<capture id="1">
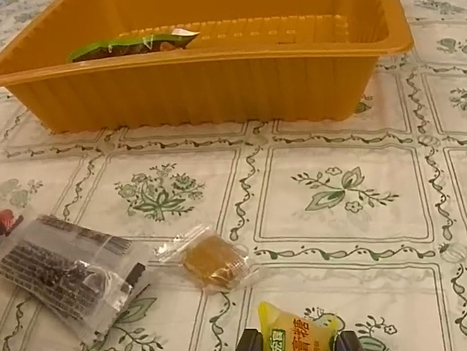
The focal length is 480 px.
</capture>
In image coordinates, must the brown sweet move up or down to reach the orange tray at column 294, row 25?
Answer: Up
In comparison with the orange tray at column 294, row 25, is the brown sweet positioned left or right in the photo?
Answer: Left
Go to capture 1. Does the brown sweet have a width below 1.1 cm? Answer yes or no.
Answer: No
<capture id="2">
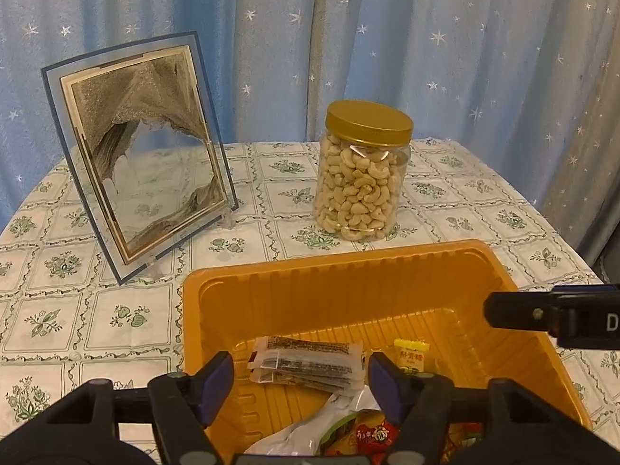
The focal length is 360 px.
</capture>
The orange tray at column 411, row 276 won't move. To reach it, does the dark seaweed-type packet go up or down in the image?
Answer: Up
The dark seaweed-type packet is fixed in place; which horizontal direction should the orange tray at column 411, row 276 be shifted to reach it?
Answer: Left
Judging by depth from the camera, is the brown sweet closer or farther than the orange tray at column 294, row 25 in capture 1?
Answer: Closer
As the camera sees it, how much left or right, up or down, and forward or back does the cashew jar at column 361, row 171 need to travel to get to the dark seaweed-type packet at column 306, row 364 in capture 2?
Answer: Left by 5.6 cm; down by 16.9 cm; back by 8.8 cm
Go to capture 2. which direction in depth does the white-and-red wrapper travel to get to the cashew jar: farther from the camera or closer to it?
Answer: Farther
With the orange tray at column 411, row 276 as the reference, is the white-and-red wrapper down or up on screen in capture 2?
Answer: Down
